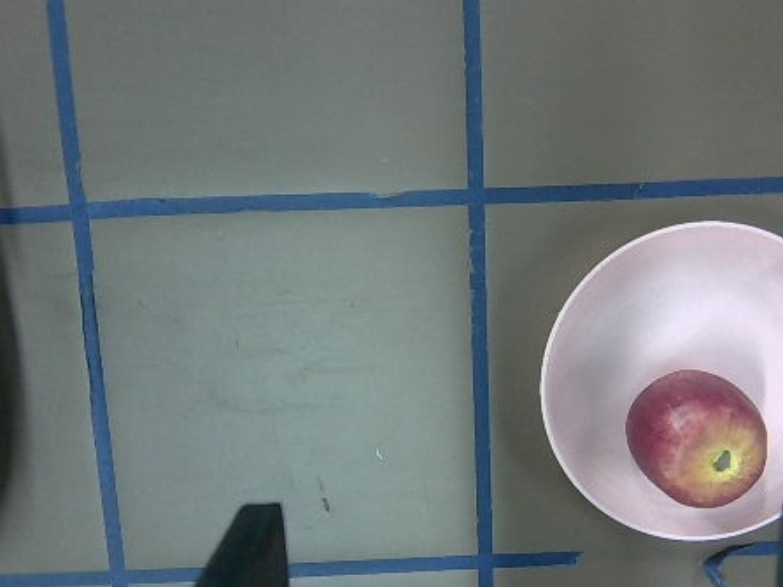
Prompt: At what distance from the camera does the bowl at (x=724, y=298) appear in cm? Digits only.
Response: 50.8

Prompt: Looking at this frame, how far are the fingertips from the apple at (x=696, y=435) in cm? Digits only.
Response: 31.3

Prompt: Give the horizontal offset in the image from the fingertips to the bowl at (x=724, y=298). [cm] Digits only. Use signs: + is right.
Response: +13.7

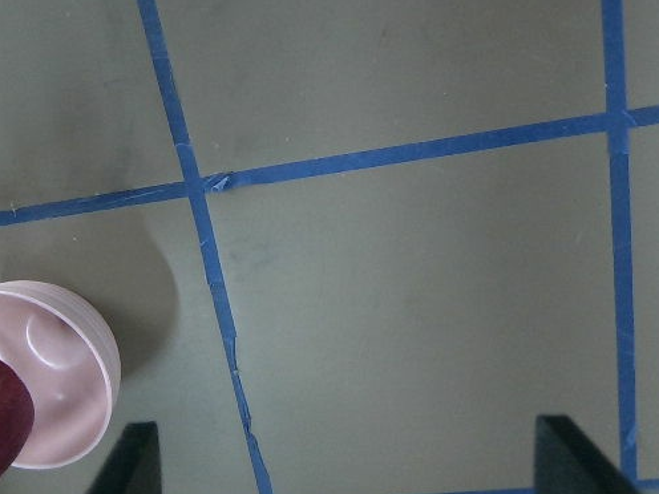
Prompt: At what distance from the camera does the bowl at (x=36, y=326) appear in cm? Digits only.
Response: 41.0

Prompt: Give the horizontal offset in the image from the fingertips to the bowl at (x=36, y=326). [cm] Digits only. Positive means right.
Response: -18.8

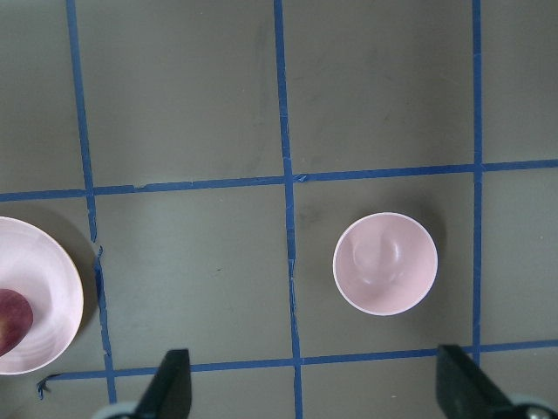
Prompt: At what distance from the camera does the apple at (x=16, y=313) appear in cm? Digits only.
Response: 47.0

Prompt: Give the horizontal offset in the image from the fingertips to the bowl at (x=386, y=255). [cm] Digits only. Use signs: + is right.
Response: +11.8

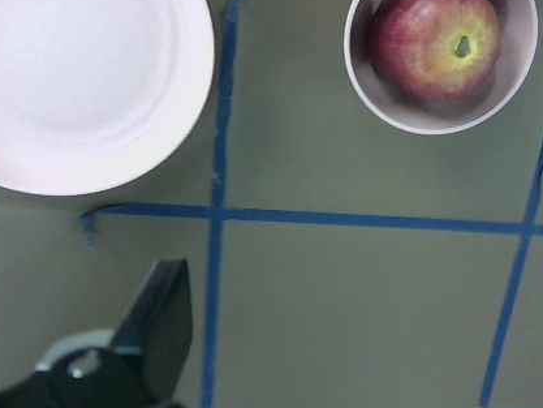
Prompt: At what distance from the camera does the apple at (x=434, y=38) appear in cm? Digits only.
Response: 35.1

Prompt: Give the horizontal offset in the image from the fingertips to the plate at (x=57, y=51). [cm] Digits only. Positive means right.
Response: -18.8

